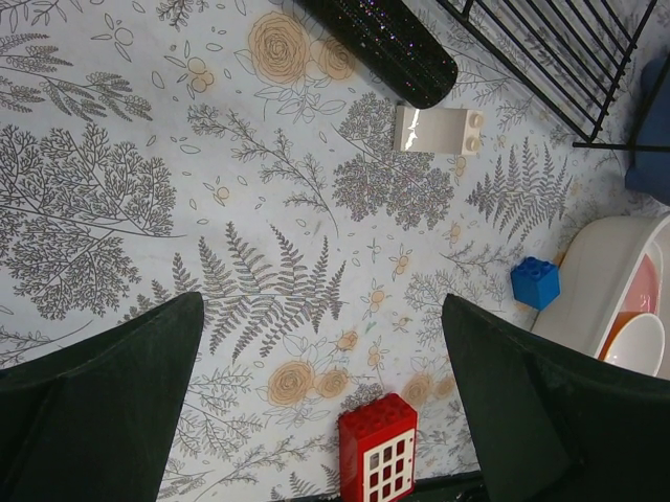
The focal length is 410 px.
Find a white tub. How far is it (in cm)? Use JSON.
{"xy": [605, 253], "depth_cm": 41.7}
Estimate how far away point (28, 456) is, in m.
0.06
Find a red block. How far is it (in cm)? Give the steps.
Pixel: (378, 433)
Edges: (339, 447), (415, 447)
Apparent size = 415 − 339 = 76 px
Physical size ≈ 6.9 cm
Depth = focal length × physical size ÷ apparent size = 410 × 6.9 ÷ 76 = 37.2 cm
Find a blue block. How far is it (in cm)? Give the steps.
Pixel: (536, 284)
Edges: (535, 258), (535, 307)
Apparent size = 307 − 258 = 49 px
Physical size ≈ 5.0 cm
Depth = focal length × physical size ÷ apparent size = 410 × 5.0 ÷ 49 = 41.8 cm
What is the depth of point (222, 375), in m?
0.29
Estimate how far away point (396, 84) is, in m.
0.27
